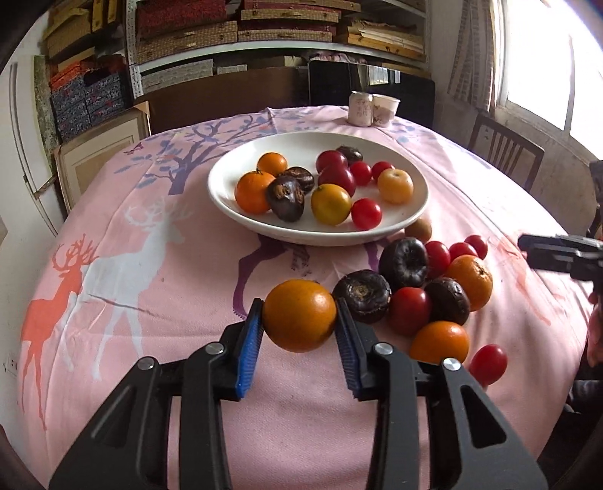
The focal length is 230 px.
* **the surface at x=350, y=154 observed depth:** 29 centimeters.
* **depth of the surface at x=294, y=86:** 104 centimeters.
* **depth of the surface at x=292, y=341:** 10 centimeters.
* **sensor-to-surface at x=379, y=294 distance:** 15 centimeters.
* **deeper of the surface at x=157, y=197 and the surface at x=127, y=153:** The surface at x=127, y=153.
* **depth of the surface at x=268, y=243:** 21 centimeters.
